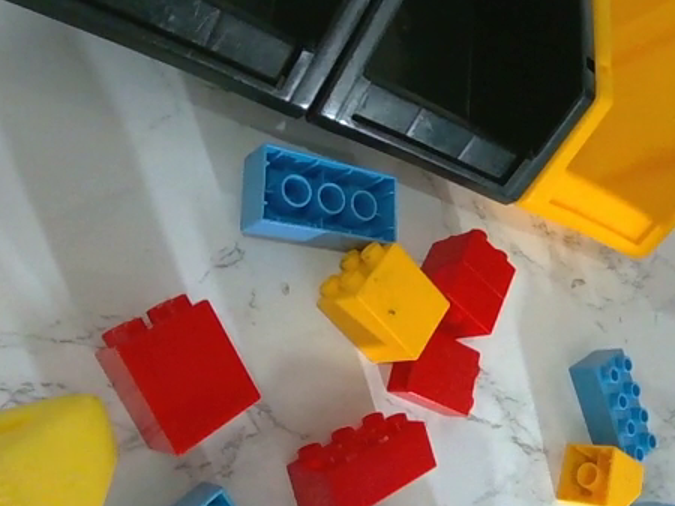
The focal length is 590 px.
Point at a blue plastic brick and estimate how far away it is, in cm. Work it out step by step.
Pixel: (303, 197)
Edge pixels: (243, 187), (394, 212)
Size in pixels = sqrt((394 - 243)^2 + (212 - 187)^2) = 153 px
Actual size: about 6.6 cm
Distance = focal length * actual size / size in pixels = 590 * 6.6 / 153 = 25.5 cm
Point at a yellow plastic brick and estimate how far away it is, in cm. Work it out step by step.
Pixel: (383, 302)
Edge pixels: (342, 259), (425, 343)
Size in pixels = sqrt((425 - 342)^2 + (343 - 259)^2) = 118 px
Actual size: about 5.1 cm
Distance = focal length * actual size / size in pixels = 590 * 5.1 / 118 = 25.5 cm
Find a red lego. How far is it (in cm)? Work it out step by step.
Pixel: (177, 373)
Edge pixels: (150, 324), (210, 433)
Size in pixels = sqrt((210 - 150)^2 + (433 - 324)^2) = 124 px
Actual size: about 3.9 cm
Distance = focal length * actual size / size in pixels = 590 * 3.9 / 124 = 18.6 cm
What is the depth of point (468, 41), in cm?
34.4
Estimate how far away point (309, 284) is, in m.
0.25
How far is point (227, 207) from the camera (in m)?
0.23
